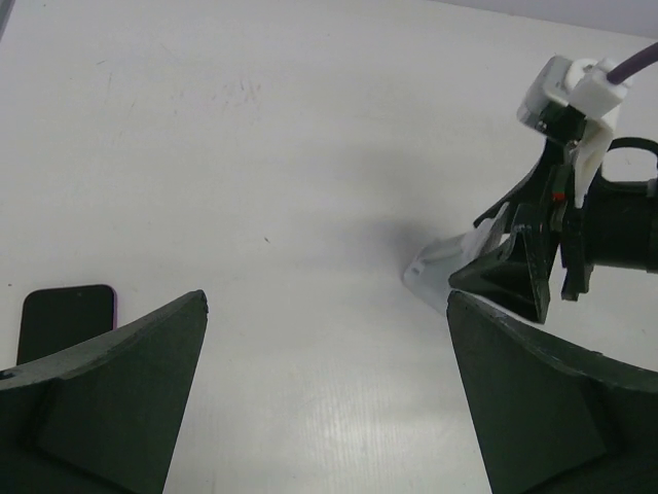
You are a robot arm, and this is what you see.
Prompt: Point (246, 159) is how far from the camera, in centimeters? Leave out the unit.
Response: 43.8

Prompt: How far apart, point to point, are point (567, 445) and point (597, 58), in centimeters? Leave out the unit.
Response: 78.0

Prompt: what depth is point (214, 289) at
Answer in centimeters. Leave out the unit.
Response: 37.3

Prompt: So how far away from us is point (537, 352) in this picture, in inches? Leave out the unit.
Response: 3.4

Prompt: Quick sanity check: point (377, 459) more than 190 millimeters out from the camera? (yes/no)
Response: yes

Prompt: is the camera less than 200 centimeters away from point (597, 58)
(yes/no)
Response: yes

